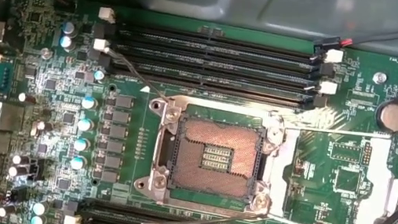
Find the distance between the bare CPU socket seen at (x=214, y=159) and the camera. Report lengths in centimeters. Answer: It's 21.4 cm away.
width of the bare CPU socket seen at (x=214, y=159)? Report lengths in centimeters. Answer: It measures about 5.9 cm.
